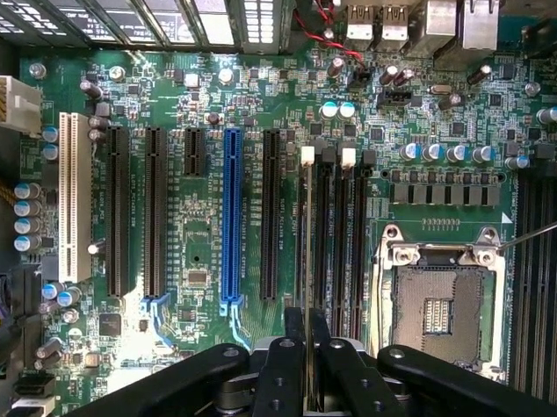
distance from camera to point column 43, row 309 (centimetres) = 17.4
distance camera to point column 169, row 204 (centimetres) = 18.9
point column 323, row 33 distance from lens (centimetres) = 17.6
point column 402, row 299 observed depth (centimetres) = 19.1
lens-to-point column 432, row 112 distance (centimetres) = 19.2
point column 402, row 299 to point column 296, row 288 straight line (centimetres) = 6.0
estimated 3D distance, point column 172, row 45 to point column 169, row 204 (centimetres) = 8.4
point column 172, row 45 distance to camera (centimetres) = 18.1
